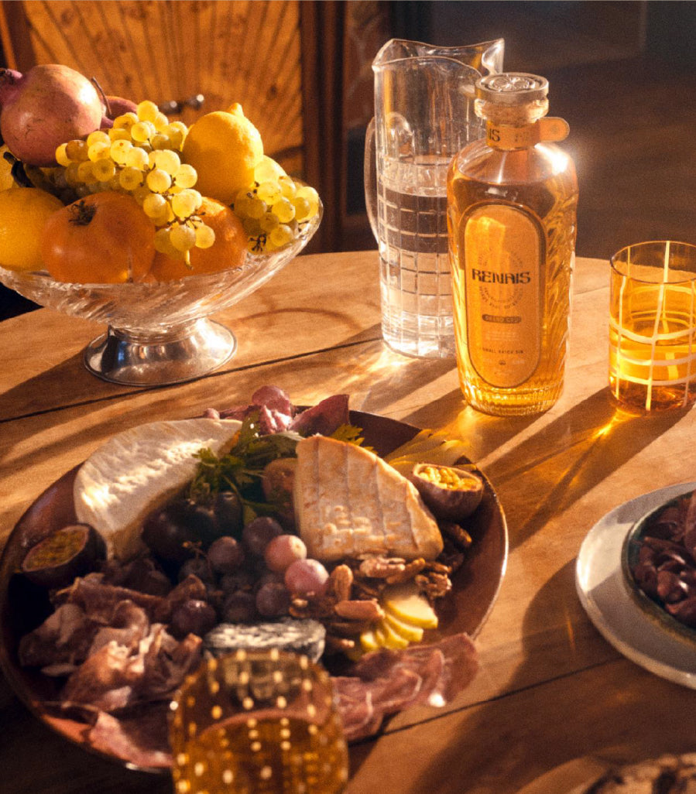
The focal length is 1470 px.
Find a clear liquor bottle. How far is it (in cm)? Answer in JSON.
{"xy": [512, 248], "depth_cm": 95.5}
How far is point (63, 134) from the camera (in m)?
1.05
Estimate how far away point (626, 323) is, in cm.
101.7
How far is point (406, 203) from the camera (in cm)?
108.9
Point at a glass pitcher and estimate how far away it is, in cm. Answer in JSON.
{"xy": [420, 182], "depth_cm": 109.4}
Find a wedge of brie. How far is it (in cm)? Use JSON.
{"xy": [142, 476], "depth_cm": 90.1}
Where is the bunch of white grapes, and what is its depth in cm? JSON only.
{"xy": [143, 175], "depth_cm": 101.4}
